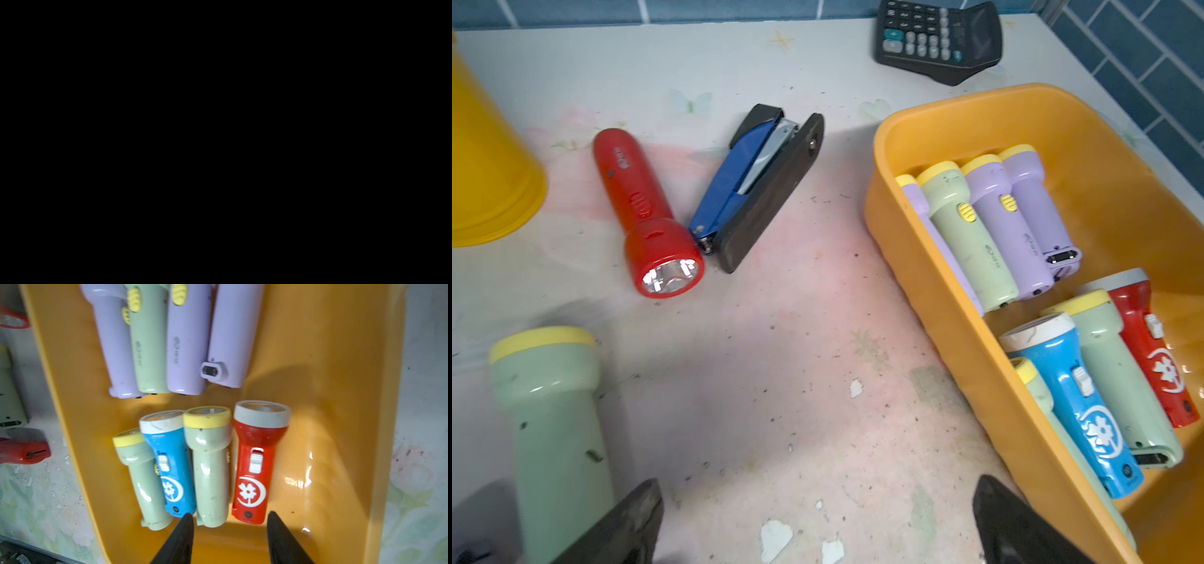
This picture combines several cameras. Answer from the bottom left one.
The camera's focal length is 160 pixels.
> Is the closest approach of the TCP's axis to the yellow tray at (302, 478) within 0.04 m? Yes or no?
no
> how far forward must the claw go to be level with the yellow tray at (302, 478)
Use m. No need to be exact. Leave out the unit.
0.07
